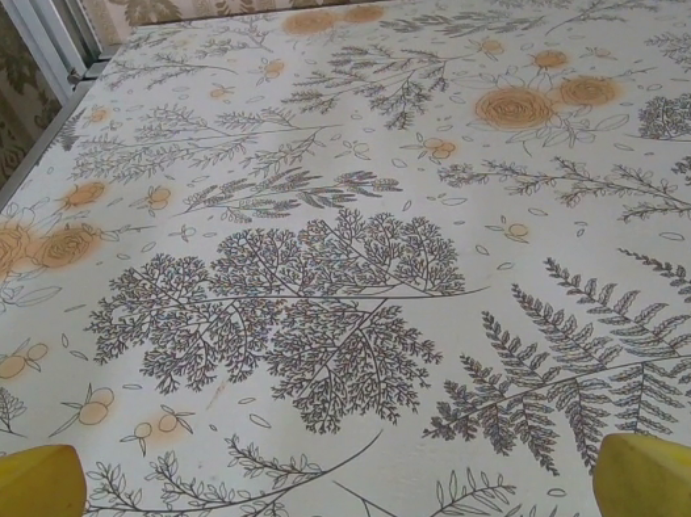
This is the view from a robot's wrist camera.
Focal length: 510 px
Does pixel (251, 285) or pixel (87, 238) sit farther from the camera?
Pixel (87, 238).
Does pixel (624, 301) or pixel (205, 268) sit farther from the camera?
Pixel (205, 268).
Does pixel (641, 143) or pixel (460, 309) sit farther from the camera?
Pixel (641, 143).
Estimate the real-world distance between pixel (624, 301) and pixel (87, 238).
~9.4 inches.
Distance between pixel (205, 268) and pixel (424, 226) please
~3.9 inches.
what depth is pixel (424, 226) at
~9.0 inches.
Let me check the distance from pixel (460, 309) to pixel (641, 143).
~5.3 inches.
